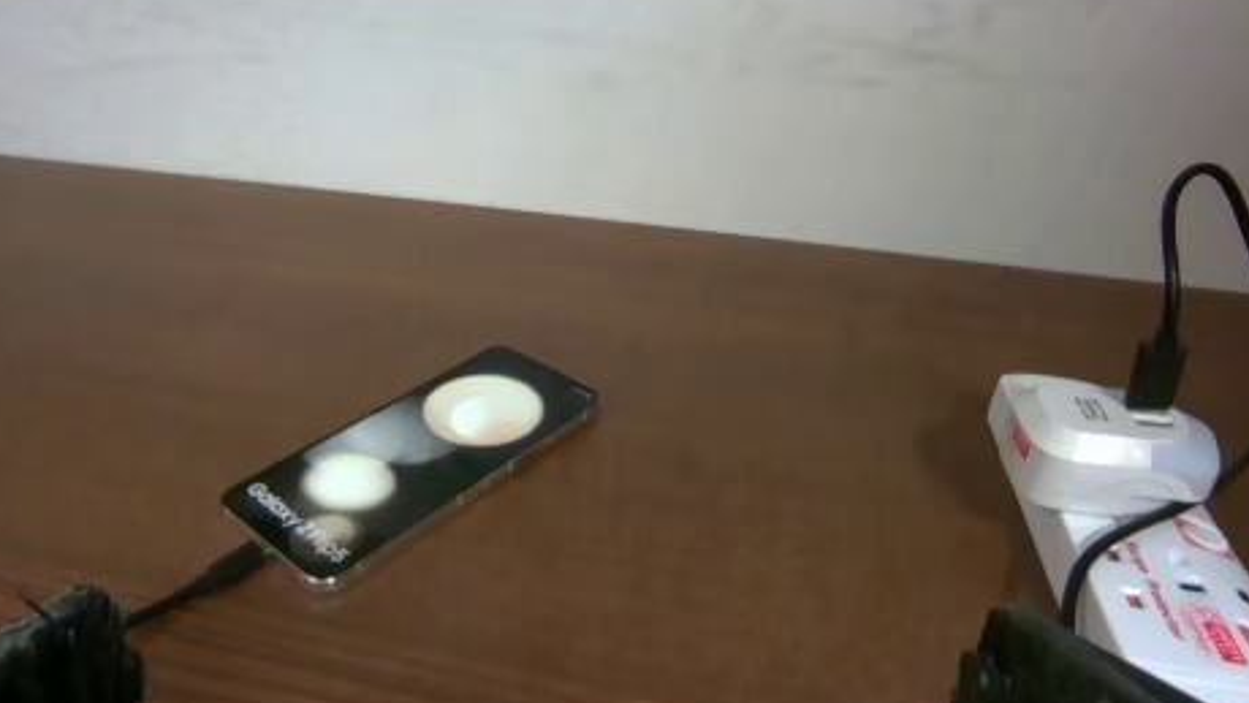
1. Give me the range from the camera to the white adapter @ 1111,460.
324 millimeters.
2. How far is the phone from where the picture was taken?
369 millimeters.
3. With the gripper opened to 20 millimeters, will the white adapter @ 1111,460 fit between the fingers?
Nope.
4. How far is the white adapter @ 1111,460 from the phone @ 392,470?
278 millimeters.
